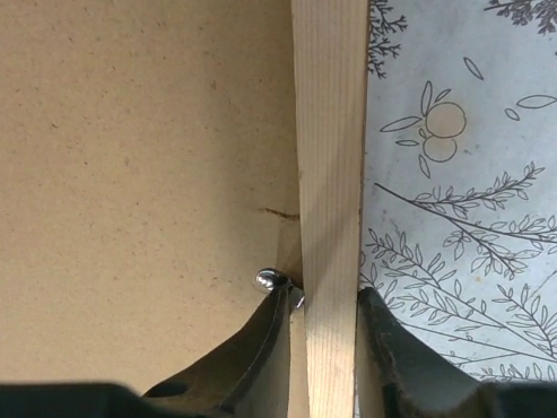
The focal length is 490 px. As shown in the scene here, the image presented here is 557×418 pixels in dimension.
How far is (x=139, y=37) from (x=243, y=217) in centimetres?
5.3

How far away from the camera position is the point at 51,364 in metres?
0.19

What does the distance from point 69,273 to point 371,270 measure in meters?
0.10

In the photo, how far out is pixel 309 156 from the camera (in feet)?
0.42

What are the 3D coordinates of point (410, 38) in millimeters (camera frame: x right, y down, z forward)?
(31, -39, 113)

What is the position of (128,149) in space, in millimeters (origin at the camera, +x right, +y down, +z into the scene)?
(-40, -16, 138)

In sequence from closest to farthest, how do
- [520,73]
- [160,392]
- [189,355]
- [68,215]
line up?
[160,392], [520,73], [68,215], [189,355]

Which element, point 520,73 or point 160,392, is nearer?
point 160,392

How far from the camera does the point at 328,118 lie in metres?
0.12

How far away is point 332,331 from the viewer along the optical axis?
0.16m

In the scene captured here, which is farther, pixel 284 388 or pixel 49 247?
pixel 49 247

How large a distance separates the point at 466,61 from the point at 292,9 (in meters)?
0.04

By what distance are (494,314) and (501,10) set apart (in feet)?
0.30

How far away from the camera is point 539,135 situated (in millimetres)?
118

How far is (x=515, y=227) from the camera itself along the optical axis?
5.24 inches

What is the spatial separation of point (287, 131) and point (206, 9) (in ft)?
0.11

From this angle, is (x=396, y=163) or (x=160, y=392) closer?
(x=160, y=392)

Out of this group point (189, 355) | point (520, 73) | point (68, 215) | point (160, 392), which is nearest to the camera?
point (160, 392)

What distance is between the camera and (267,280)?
153mm

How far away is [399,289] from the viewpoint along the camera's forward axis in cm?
15.3

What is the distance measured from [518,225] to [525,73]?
0.04m

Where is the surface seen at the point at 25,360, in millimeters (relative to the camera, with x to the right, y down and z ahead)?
(-96, 58, 191)

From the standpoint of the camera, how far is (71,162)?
0.467 feet
